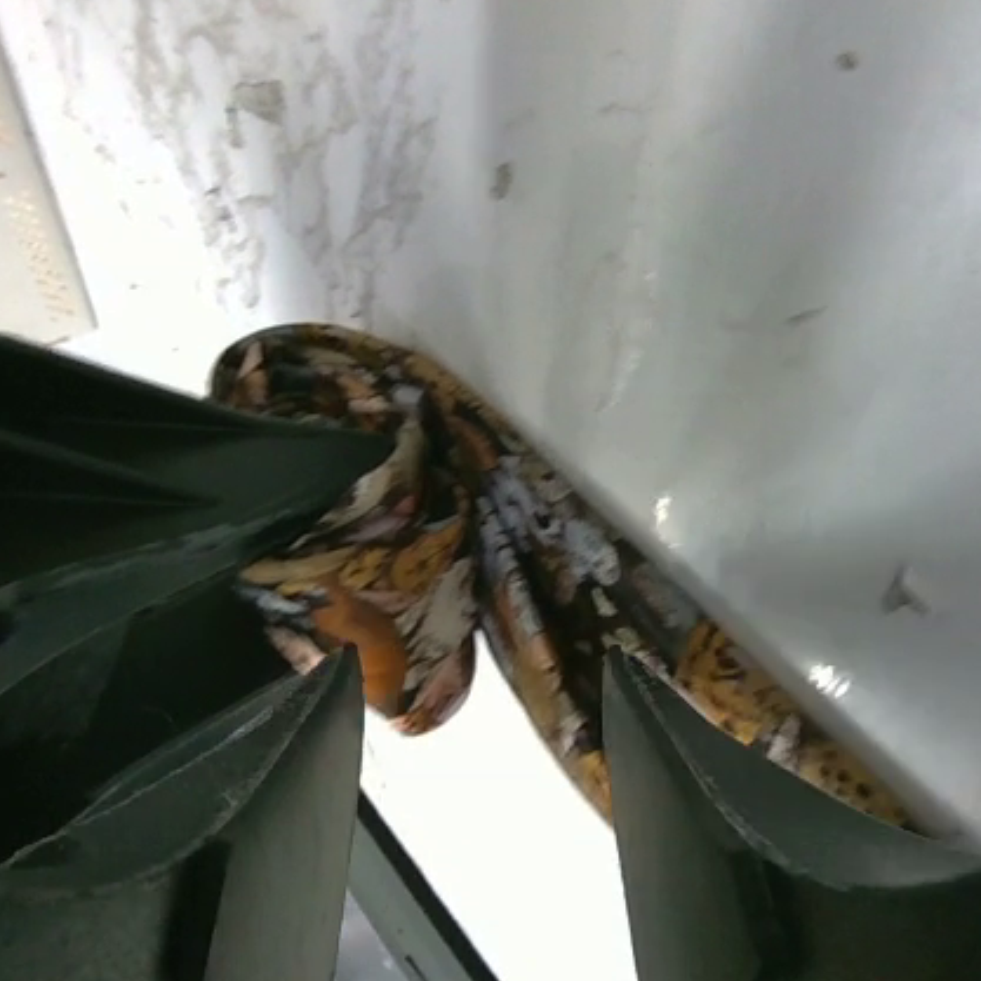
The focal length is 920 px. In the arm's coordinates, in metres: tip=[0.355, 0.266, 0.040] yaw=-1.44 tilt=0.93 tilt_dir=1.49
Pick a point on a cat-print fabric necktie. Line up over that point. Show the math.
Cat-print fabric necktie: at (464, 532)
Where the gripper would land: (592, 611)
Error right in the picture ≈ -0.033 m
Error up in the picture ≈ -0.002 m
Picture right, in the arm's axes = (cos(yaw), sin(yaw)) = (cos(-1.44), sin(-1.44)) = (0.130, -0.991)
Picture up, in the arm's axes = (-sin(yaw), cos(yaw)) = (0.991, 0.130)
Move = error right × picture right + error up × picture up = -0.033 × (0.130, -0.991) + (-0.002) × (0.991, 0.130) = (-0.006, 0.032) m
Target = tip + move = (0.355, 0.266) + (-0.006, 0.032) = (0.349, 0.298) m
Distance to move = √((-0.006)² + 0.032²) = 0.033 m
Already lined up (within 0.02 m)? 0.033 ≥ 0.02, so no
